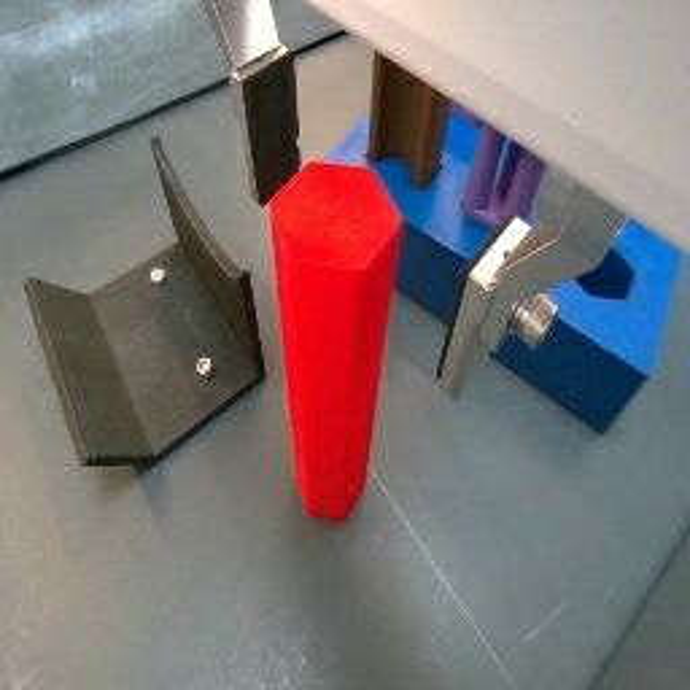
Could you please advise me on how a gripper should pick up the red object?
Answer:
Close the jaws gently on two opposite sides near its top, then lift it straight up.
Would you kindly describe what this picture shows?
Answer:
A red hexagonal column stands upright on a grey surface between two gripper jaws, with a black angled bracket to the left and a blue block holding brown and purple pieces behind.
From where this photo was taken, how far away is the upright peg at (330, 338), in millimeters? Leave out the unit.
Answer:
138
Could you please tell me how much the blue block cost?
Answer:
Sorry, the photo can't tell me that.
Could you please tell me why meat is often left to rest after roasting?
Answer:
Resting helps the meat keep its juices when it is sliced.
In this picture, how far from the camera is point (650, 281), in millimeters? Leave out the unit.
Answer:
256
